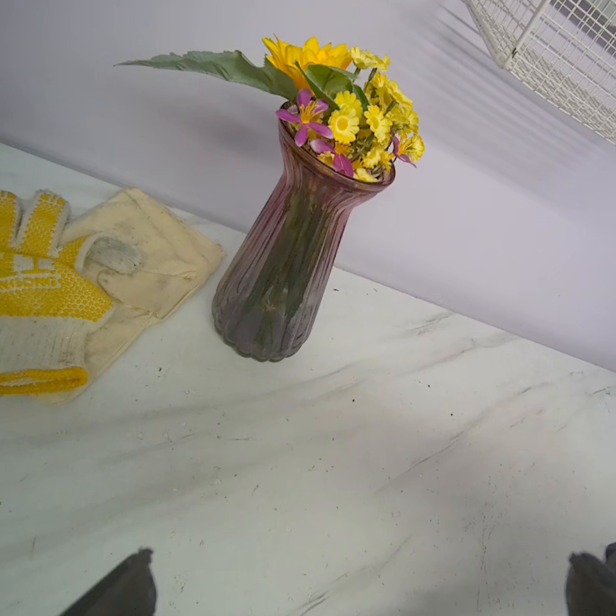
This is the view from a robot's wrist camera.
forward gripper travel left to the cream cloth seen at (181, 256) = 38.1 centimeters
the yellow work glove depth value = 33.1 centimeters
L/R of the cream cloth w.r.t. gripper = left
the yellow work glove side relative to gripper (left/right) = left
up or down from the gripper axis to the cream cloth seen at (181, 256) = down
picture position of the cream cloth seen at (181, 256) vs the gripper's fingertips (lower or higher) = higher
